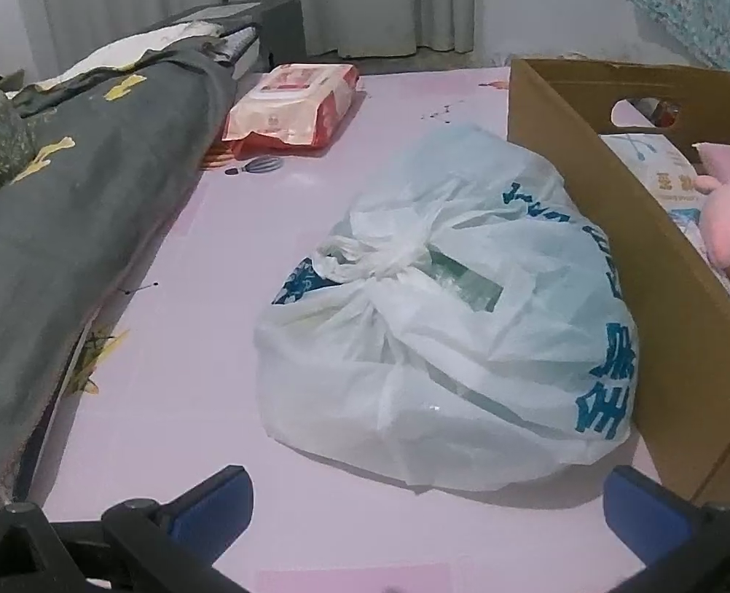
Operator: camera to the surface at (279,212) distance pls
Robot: 46.7 cm
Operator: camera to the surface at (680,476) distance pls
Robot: 21.6 cm
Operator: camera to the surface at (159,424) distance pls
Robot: 30.2 cm
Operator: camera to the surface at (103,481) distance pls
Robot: 27.2 cm
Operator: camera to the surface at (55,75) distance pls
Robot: 232.8 cm
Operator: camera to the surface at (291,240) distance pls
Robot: 43.1 cm
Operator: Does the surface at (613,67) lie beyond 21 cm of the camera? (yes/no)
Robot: yes
